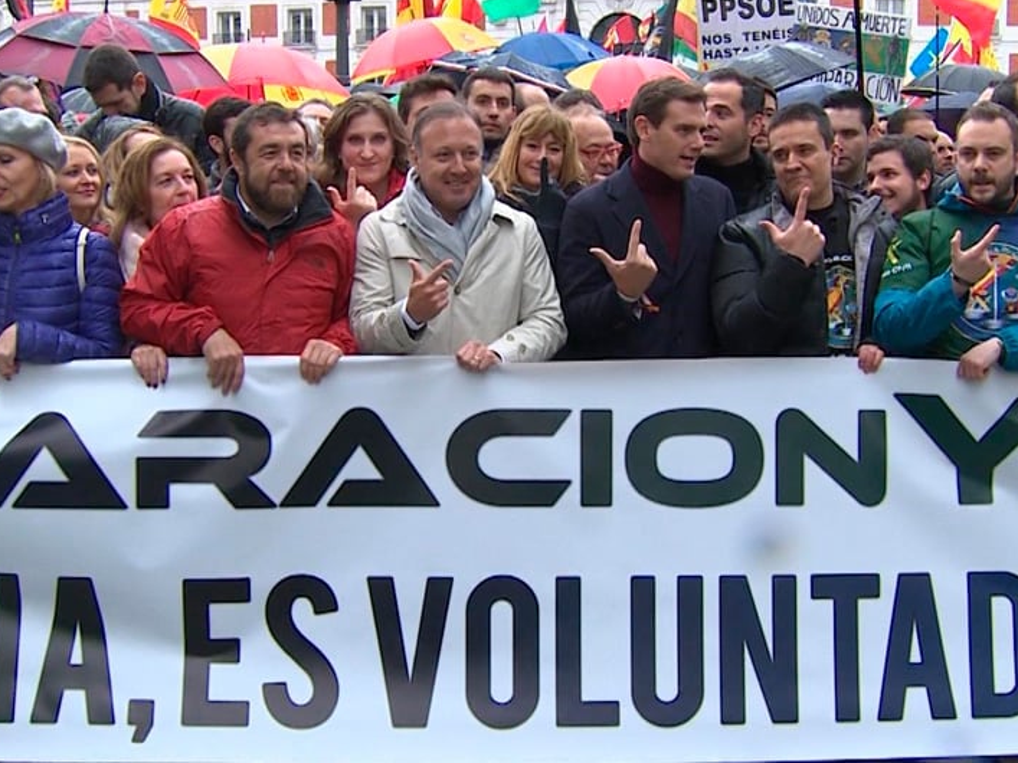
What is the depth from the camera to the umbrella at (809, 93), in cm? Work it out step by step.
Edges: (778, 91), (849, 87)
True size parallel to the image plane ≈ 37.0 cm
Size in pixels = √((849 - 778)² + (91 - 87)²) = 71 px
Focal length ≈ 1710 px
Depth = focal length · true size / size in pixels = 1710 · 37.0 / 71 = 891.1 cm
